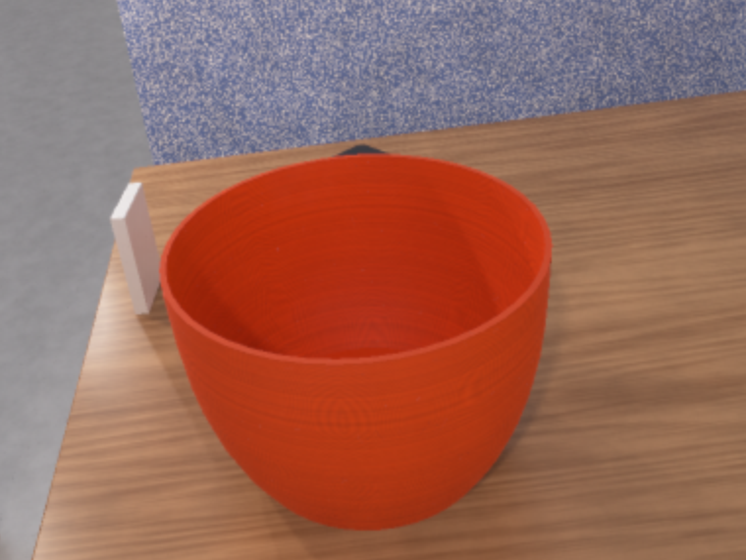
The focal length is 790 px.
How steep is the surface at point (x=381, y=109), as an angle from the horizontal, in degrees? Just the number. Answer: 90
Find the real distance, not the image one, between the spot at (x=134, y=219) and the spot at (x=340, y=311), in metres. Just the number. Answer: 0.20
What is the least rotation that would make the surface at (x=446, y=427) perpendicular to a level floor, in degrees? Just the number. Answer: 5
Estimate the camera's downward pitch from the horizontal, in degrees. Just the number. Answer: 34
